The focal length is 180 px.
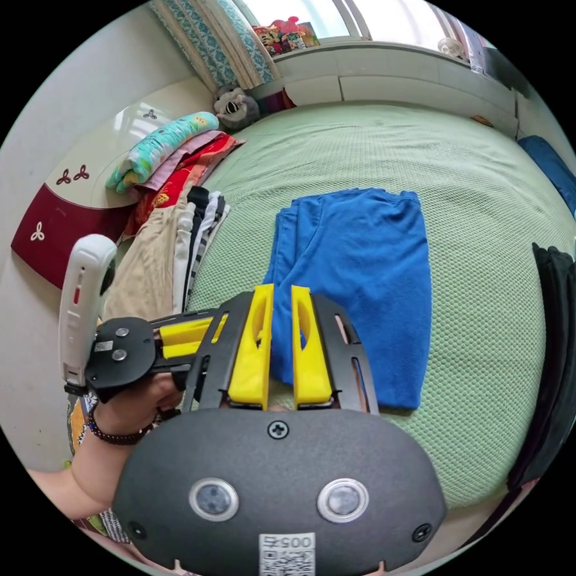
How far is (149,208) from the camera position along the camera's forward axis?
506 millimetres

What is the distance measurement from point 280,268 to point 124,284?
0.338 meters

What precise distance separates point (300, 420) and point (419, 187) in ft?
1.237

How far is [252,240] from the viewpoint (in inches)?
12.04

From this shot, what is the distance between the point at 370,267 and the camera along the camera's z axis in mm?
208

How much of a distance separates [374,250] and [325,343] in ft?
0.609

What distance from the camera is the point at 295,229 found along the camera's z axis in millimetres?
268

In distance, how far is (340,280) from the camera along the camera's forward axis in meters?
0.211

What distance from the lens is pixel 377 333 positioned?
0.176m

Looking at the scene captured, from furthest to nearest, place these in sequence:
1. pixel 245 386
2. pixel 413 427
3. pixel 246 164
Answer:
1. pixel 246 164
2. pixel 413 427
3. pixel 245 386

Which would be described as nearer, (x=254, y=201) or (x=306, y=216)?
(x=306, y=216)

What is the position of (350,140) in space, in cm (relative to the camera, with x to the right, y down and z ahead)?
(18.1, -42.3, 39.6)

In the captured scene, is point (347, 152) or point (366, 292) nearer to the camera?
point (366, 292)

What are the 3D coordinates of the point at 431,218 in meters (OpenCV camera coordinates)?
(0.221, -0.109, 0.213)

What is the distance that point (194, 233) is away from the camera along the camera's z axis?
29.0 cm

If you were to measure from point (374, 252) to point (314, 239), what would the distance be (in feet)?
0.271

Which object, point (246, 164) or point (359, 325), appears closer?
point (359, 325)

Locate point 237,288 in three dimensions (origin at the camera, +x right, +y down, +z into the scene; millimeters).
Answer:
(-79, 0, 273)

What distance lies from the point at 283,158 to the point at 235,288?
0.407 meters

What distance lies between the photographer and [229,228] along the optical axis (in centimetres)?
34.1

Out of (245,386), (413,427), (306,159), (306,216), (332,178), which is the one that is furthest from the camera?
(306,159)

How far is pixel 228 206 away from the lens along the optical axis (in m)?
0.379

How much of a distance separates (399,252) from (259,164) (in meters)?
0.488
